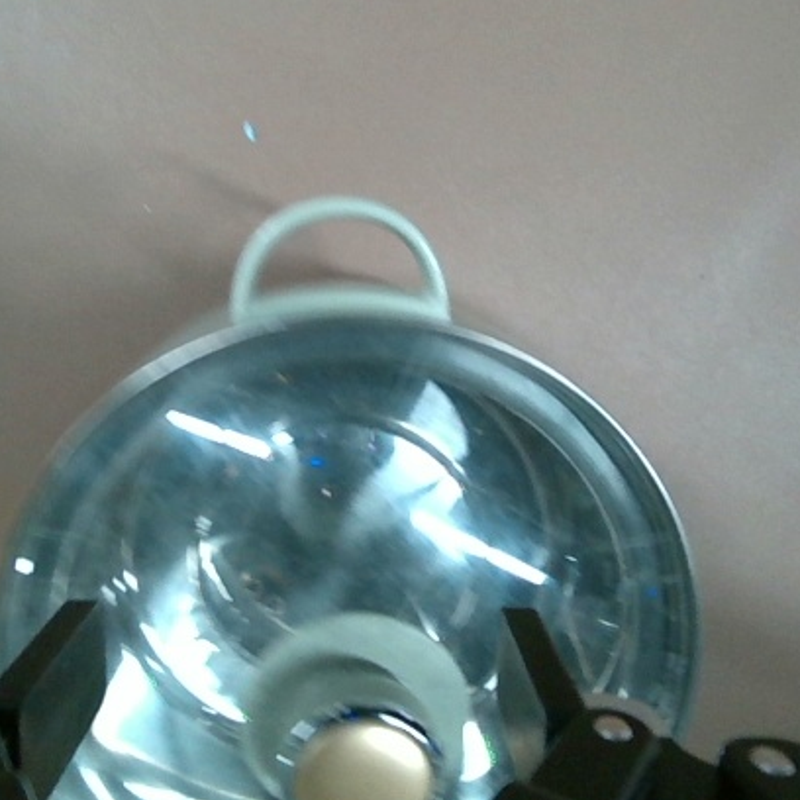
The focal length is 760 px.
(1) Horizontal and vertical move so the jaws point at the brass-coloured knob? Use a full sentence.
Solution: In the plane normal to the approach direction, the tool must move to align with the brass-coloured knob by 0.5in to the right and 1.8in down.
(2) Please estimate how far the brass-coloured knob lies ahead of the gripper tips along its pointing axis. Use a full sentence.
Solution: The remaining forward travel before the fingers are even with the brass-coloured knob is 1.1in.
